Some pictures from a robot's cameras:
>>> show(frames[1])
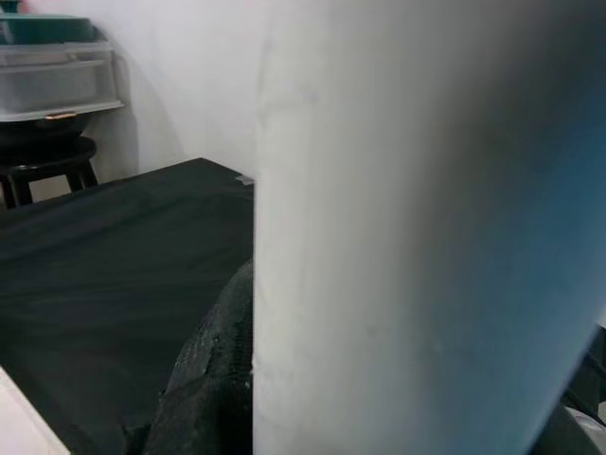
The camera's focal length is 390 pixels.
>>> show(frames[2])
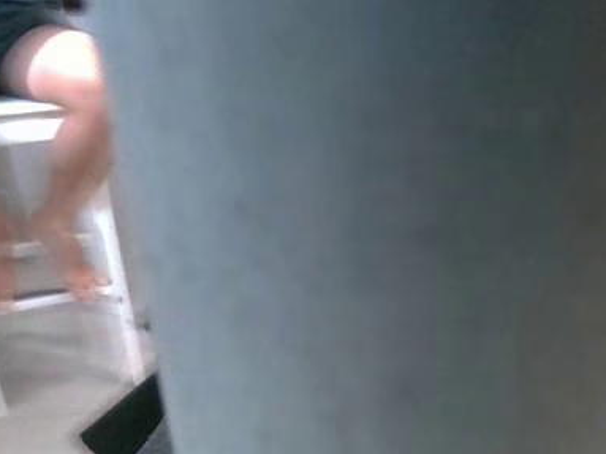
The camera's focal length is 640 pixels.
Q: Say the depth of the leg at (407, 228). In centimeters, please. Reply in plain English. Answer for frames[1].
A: The camera is separated from the leg at (407, 228) by 5.1 centimetres.
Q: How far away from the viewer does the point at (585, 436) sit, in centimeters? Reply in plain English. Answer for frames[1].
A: The camera sees the point at (585, 436) at a depth of 6.2 centimetres.
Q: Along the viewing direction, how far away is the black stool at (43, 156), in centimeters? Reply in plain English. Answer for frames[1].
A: The picture puts the black stool at (43, 156) at a depth of 86.3 centimetres.
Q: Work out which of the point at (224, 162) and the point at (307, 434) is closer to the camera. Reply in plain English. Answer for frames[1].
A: Of the point at (224, 162) and the point at (307, 434), nearest the camera position is the point at (307, 434).
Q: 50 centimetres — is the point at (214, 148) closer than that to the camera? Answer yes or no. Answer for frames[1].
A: No
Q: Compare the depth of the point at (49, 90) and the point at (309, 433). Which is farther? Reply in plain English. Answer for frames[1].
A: Of the point at (49, 90) and the point at (309, 433), the one farther from the camera is the point at (49, 90).
